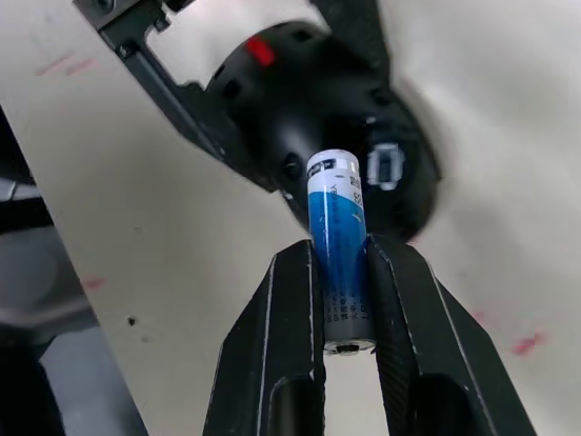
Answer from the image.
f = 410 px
* **the surface at [417, 23] depth:** 18.1 centimeters.
* **the surface at [321, 165] depth from viewpoint:** 10.9 centimeters.
* **measured depth of the surface at [383, 121]:** 14.5 centimeters.
* **the surface at [383, 121] → the surface at [197, 139] length:** 6.5 centimeters.
